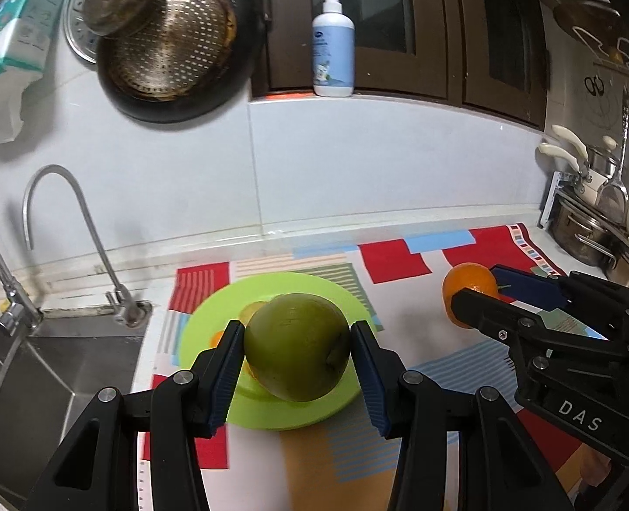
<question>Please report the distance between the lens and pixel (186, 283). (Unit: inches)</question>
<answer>14.4</answer>
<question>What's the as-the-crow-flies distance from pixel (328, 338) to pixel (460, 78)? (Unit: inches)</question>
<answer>22.2</answer>
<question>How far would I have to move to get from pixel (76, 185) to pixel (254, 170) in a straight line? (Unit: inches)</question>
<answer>9.6</answer>
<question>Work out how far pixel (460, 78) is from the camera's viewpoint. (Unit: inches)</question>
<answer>15.5</answer>
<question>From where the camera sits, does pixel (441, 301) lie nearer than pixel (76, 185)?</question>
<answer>no</answer>
